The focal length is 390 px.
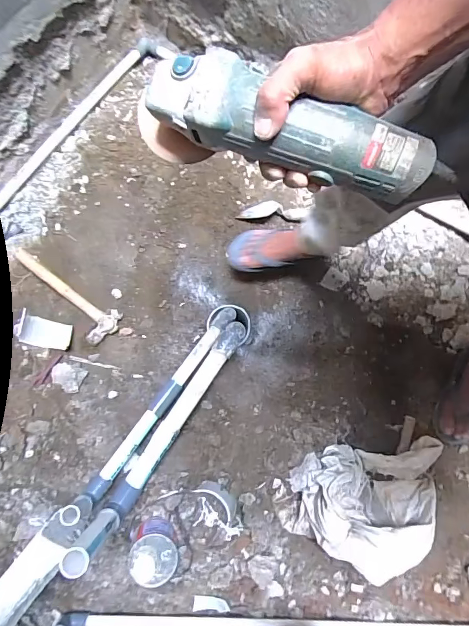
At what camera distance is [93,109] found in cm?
121.3

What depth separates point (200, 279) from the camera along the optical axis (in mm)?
1078

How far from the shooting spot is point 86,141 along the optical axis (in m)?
1.182

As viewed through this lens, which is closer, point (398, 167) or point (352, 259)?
point (398, 167)

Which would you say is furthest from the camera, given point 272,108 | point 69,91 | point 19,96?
point 69,91

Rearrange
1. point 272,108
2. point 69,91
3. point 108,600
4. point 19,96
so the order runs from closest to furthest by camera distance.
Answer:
point 272,108
point 108,600
point 19,96
point 69,91

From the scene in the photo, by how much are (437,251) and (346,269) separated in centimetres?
25.4

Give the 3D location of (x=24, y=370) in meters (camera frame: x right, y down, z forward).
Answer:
(-0.548, 0.151, 1.008)

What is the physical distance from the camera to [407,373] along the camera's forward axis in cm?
96.9

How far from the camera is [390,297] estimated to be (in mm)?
1039

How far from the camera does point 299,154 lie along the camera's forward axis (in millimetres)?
321

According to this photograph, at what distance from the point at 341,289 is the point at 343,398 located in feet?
0.960

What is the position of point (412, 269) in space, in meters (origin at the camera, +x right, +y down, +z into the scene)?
(0.484, -0.117, 1.050)

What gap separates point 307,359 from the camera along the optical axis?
3.238ft

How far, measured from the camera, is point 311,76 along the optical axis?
291 millimetres

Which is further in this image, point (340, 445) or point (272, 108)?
point (340, 445)

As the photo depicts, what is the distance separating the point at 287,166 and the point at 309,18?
0.789 m

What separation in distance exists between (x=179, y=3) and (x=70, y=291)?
891 mm

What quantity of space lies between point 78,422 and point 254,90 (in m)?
0.890

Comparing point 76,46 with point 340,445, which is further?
point 76,46

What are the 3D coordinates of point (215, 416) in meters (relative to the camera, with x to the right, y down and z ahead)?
(-0.049, 0.262, 0.981)

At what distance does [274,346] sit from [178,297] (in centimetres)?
29.5

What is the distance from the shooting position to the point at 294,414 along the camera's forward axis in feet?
3.043
